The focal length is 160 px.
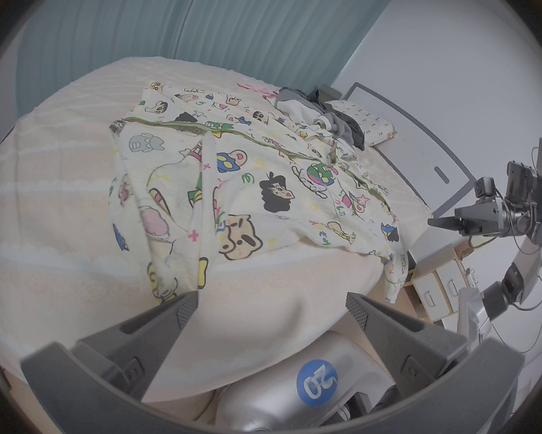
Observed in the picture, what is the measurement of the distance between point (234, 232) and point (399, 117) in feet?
5.36

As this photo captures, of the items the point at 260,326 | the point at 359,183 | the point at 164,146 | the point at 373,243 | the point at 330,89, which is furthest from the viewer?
the point at 330,89

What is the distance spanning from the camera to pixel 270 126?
1.112 ft

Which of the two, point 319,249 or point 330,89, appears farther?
point 330,89

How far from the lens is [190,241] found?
0.11 metres

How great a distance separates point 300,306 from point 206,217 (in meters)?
0.11

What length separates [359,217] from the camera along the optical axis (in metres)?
0.24

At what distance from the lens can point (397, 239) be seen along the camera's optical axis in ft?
0.85

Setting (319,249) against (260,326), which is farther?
(319,249)

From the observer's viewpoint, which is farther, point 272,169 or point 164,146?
point 272,169

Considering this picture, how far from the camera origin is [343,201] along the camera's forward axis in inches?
9.91

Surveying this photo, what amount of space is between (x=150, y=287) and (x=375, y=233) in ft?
0.97

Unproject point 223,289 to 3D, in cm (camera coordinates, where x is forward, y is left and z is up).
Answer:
(10.4, 3.4, -5.2)

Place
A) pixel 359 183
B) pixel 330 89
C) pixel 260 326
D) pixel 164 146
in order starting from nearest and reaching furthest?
pixel 260 326, pixel 164 146, pixel 359 183, pixel 330 89

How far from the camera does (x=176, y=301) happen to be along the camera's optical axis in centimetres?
6.9

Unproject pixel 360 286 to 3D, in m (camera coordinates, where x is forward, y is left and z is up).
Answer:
(0.172, -0.113, -0.088)

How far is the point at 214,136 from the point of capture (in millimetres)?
205

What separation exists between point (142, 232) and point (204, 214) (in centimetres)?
5.2

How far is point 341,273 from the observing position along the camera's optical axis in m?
0.16

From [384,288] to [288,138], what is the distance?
344mm

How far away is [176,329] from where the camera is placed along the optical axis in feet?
0.20

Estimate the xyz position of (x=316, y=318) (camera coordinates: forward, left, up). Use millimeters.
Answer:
(125, -41, -93)

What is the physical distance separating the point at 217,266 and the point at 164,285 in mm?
40
